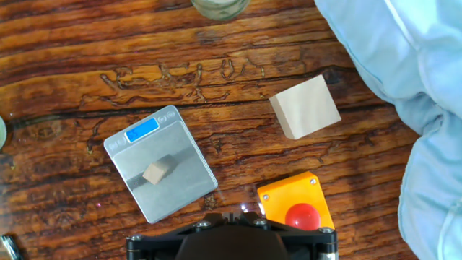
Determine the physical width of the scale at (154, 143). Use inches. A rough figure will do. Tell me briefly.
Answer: The scale at (154, 143) is approximately 4 inches in width.
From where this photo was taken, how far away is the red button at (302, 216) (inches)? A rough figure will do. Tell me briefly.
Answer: The estimated depth of the red button at (302, 216) from the camera is 13 inches.
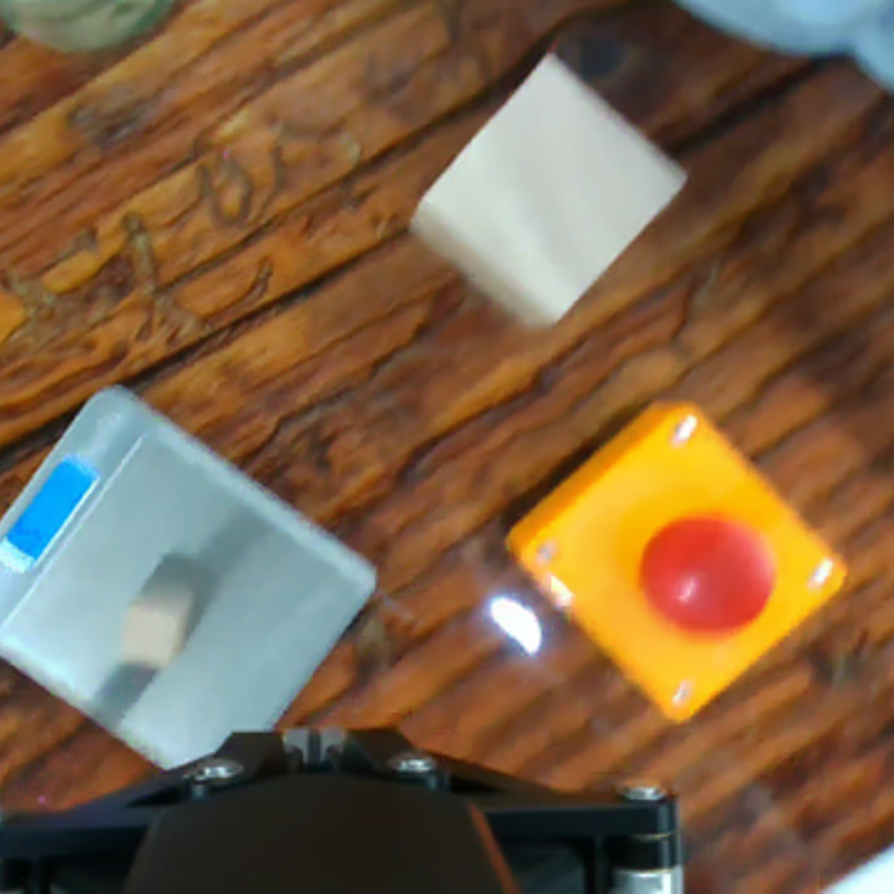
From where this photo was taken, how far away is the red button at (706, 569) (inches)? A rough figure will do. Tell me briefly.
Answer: The estimated depth of the red button at (706, 569) from the camera is 13 inches.
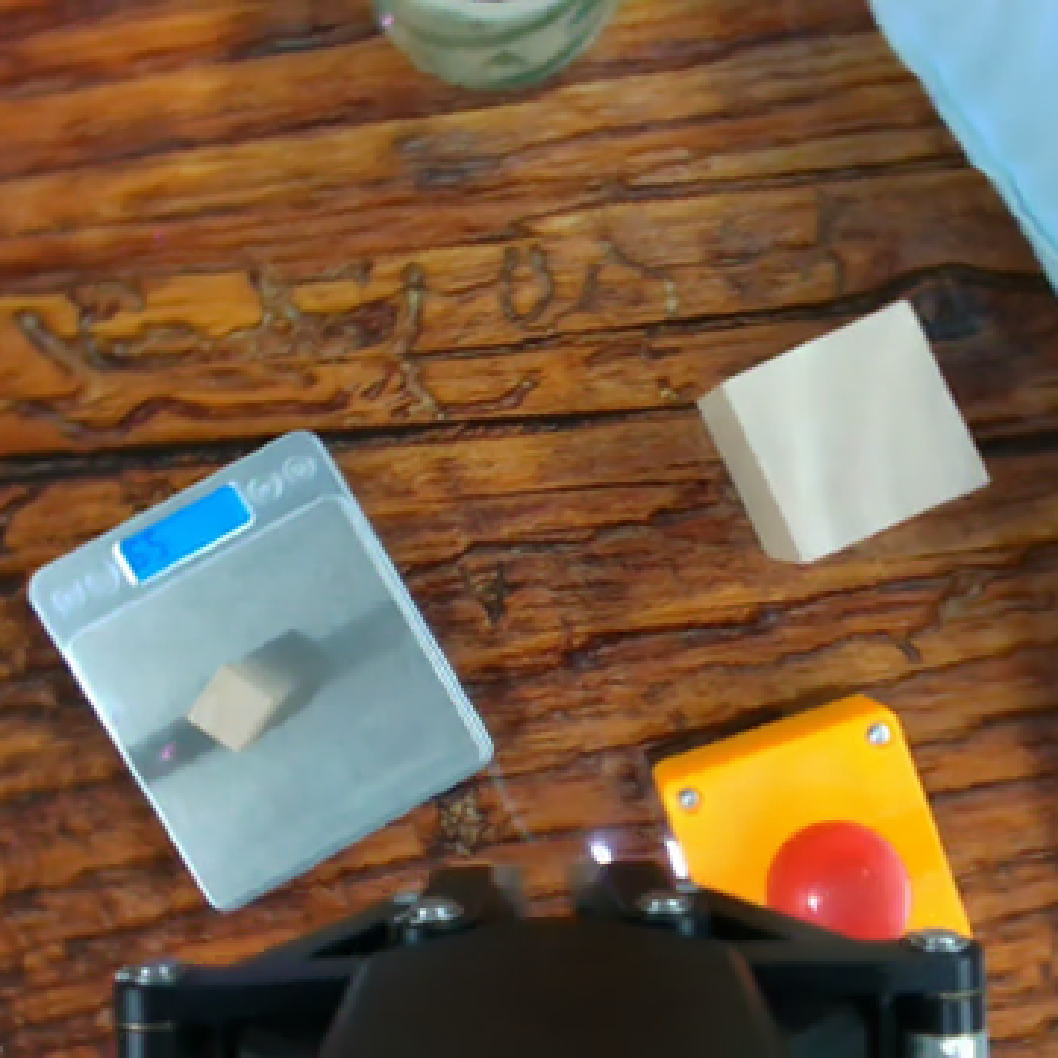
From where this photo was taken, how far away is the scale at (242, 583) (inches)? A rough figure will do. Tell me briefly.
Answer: The estimated depth of the scale at (242, 583) from the camera is 17 inches.
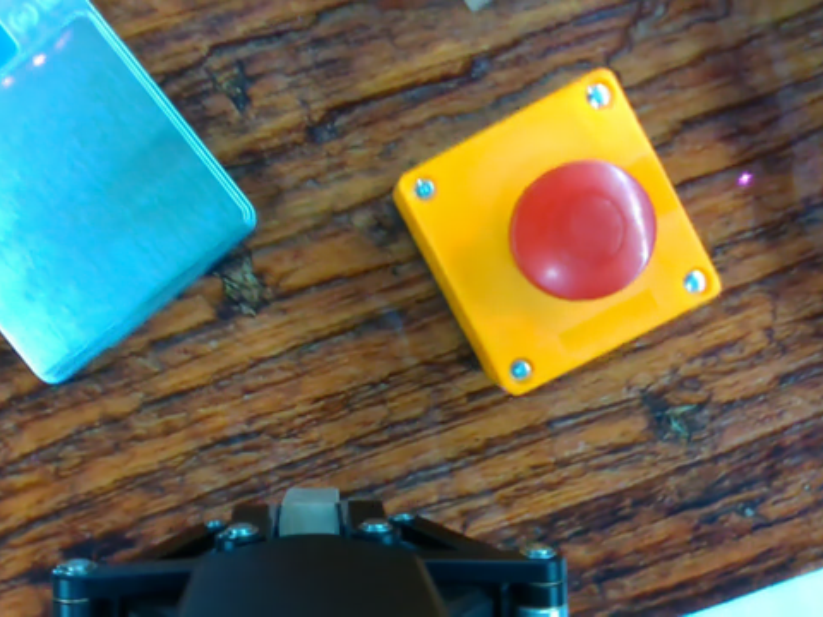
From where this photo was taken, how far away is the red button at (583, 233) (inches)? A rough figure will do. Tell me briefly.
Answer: The estimated depth of the red button at (583, 233) from the camera is 8 inches.
